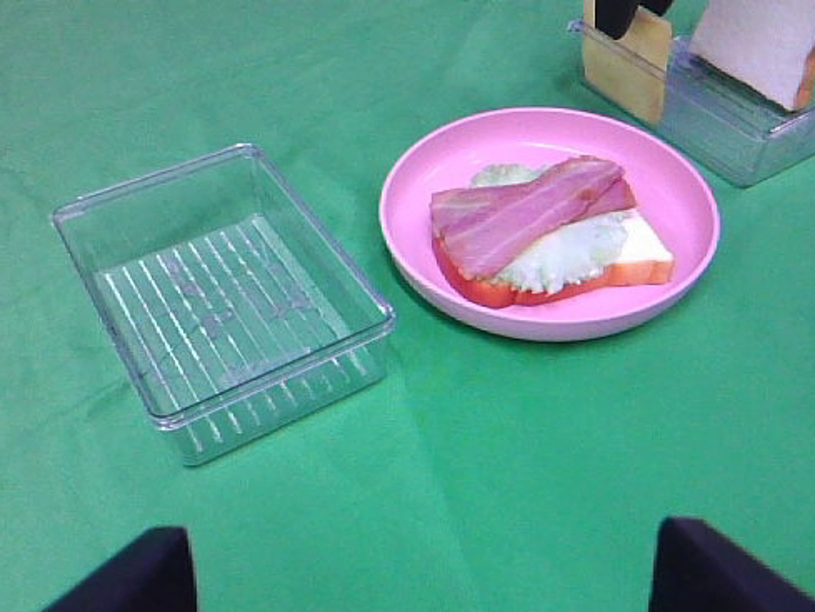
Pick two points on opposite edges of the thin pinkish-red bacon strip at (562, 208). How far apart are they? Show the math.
Real size ~ 12.9 cm
Edges: (436, 242), (631, 191)
Size in pixels = sqrt((631 - 436)**2 + (242 - 191)**2) = 202 px
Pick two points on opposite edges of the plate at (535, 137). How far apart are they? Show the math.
Real size ~ 20.8 cm
Edges: (380, 223), (719, 223)
Size in pixels = 719 - 380 = 339 px
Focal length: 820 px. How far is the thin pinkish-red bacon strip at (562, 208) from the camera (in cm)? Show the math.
Distance from the camera = focal length * real size / size in pixels = 820 * 12.9 / 202 = 52.4 cm
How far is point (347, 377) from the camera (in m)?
0.448
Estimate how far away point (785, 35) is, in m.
0.609
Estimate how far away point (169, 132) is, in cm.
63.0
